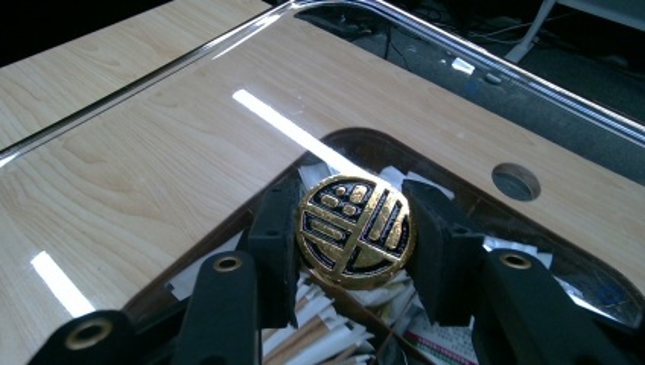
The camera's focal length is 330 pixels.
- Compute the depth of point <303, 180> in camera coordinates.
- 259 millimeters.
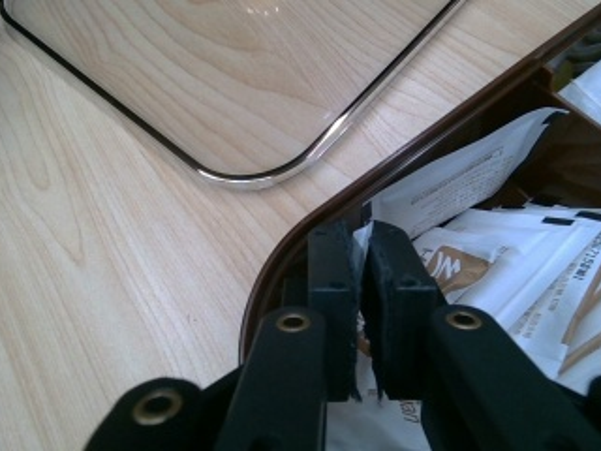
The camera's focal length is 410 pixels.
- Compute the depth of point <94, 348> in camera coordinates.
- 168 millimeters.
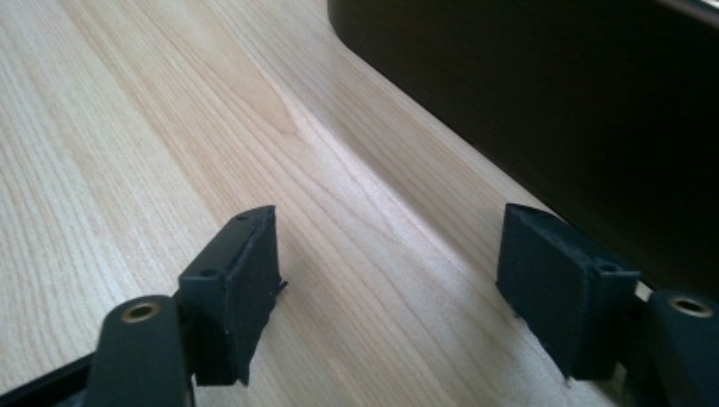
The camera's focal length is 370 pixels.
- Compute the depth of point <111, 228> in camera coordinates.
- 113 millimeters.
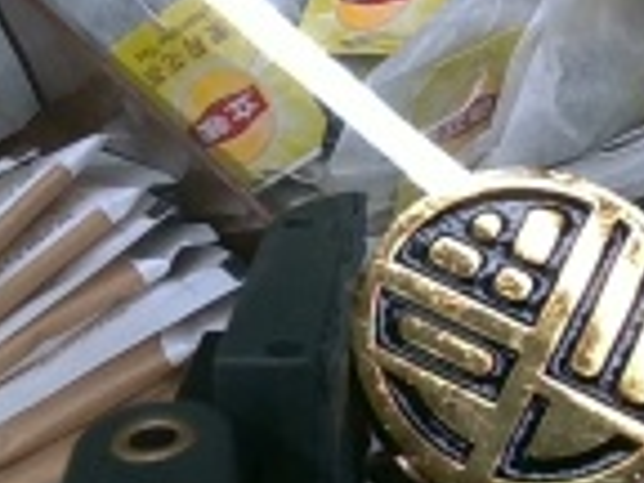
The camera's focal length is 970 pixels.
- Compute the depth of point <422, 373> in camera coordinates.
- 76 millimeters.
